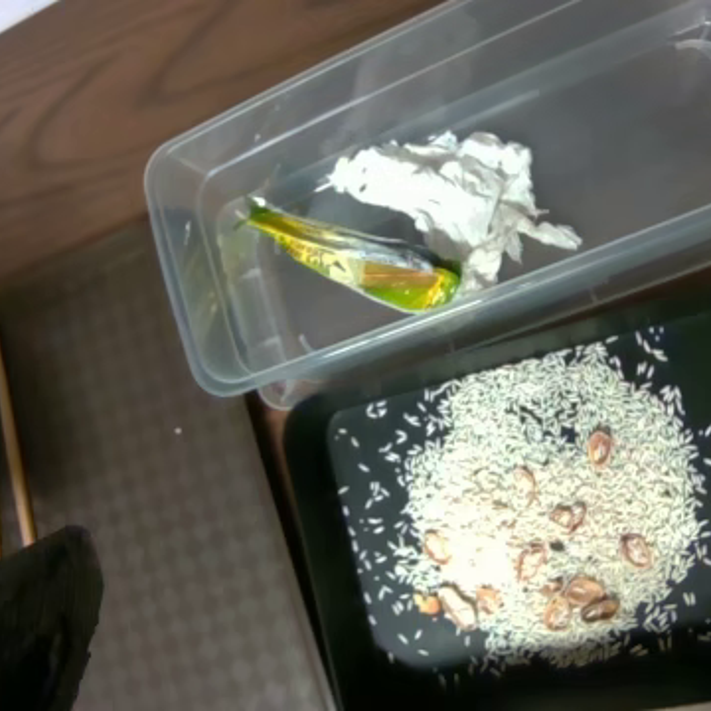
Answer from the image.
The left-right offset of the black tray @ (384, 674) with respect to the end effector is 15 mm to the left.
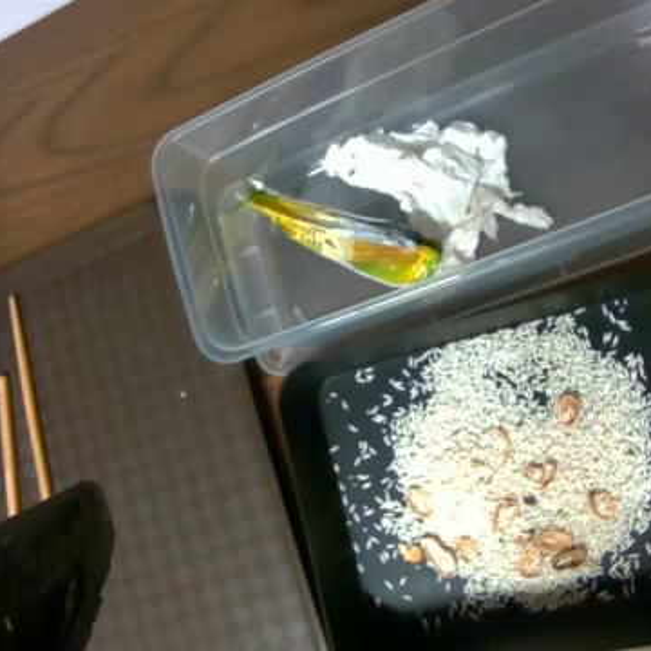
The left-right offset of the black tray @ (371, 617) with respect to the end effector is 15 mm to the left.
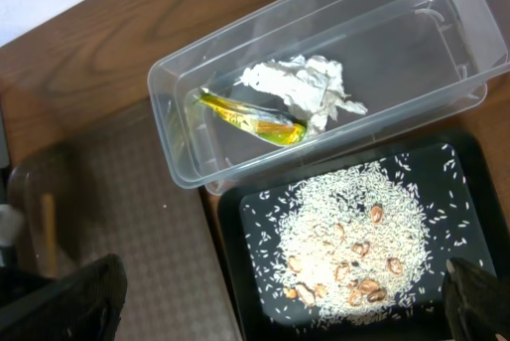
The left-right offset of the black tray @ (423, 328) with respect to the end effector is 145 mm to the right.
